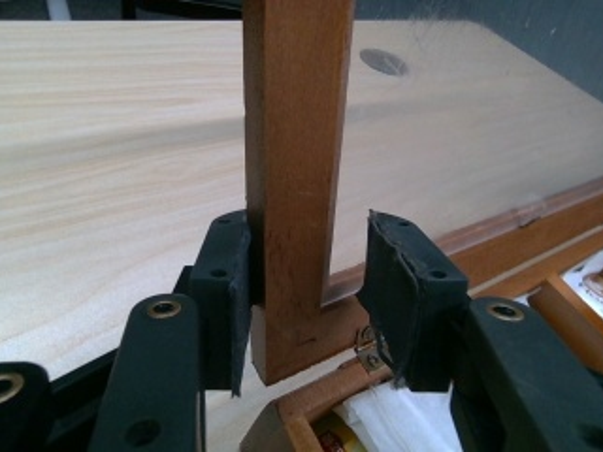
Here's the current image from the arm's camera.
From where this photo was taken, how far away is the hinge @ (368, 343) (cm)? 11.1
What's the camera depth reading for the surface at (172, 96) (cm)? 26.7
Which one is deeper in the image, the surface at (95, 226) or the surface at (402, 145)? surface at (95, 226)
Is the surface at (217, 106) nearer the camera than the surface at (349, 341), or is it the reverse? surface at (349, 341)
How far away from the viewer does the surface at (456, 272) sit (cm)? 7.7
